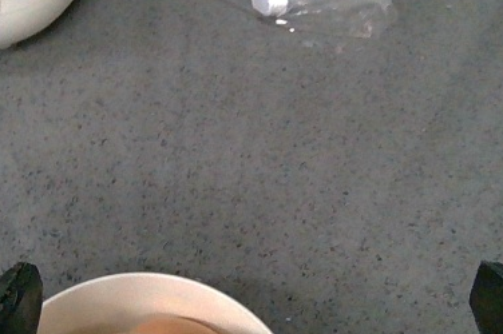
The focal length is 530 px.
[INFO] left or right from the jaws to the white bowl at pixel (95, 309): left
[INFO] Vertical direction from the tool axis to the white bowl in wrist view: down
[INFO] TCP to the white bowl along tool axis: 7.1cm
